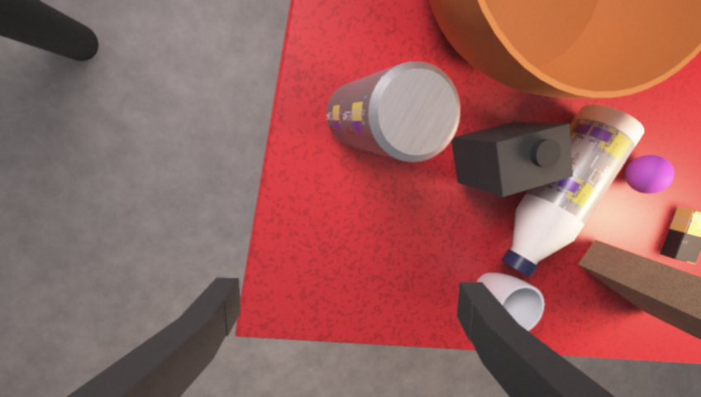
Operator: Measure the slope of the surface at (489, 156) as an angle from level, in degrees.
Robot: 90°.
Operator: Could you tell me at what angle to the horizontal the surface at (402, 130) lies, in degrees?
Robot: 0°.
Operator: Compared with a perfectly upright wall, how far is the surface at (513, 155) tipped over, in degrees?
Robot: 90°.
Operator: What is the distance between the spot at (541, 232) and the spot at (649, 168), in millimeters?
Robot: 140 millimetres.
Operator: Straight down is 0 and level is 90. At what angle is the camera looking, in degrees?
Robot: 18°.
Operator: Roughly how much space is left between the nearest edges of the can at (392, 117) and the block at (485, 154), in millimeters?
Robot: 66 millimetres.
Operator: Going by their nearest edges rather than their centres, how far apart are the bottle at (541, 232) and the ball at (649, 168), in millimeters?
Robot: 35 millimetres.
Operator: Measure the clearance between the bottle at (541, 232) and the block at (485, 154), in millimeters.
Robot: 11 millimetres.
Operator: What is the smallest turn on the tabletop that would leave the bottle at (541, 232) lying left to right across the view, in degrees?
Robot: 57°.
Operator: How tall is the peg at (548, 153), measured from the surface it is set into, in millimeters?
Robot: 7 millimetres.
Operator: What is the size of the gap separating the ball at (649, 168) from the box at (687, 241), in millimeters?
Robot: 64 millimetres.
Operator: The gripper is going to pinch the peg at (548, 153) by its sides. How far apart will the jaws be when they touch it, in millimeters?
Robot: 22 millimetres.
